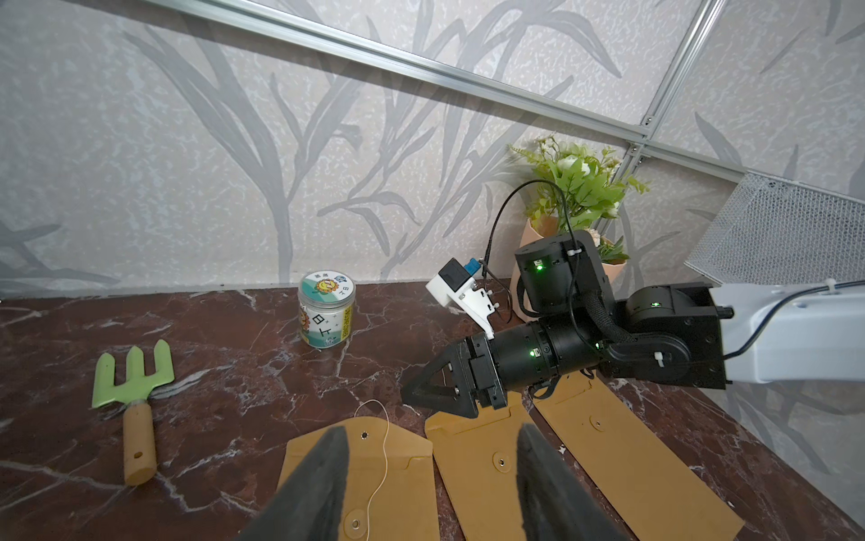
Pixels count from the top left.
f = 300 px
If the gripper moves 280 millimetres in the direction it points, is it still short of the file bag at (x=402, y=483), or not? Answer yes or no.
no
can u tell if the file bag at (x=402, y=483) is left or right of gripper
Going by the photo, left.
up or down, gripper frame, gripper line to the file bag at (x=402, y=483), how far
I'd say 273 millimetres down.
